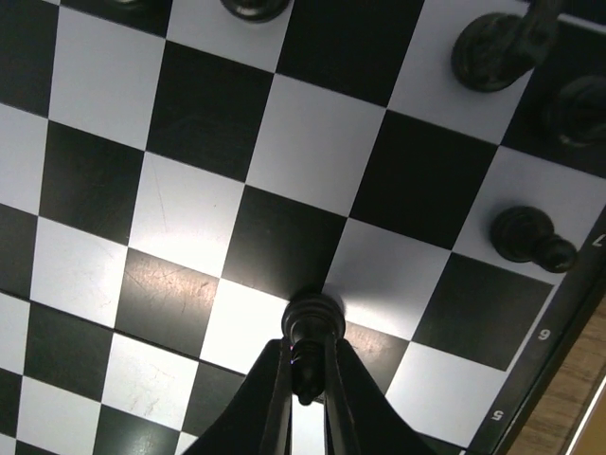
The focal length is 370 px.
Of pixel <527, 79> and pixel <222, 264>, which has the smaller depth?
pixel <527, 79>
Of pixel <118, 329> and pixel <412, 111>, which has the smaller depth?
pixel <412, 111>
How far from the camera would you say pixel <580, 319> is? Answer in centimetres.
10.8
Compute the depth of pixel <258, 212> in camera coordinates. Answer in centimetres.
11.1
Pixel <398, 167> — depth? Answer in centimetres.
10.3
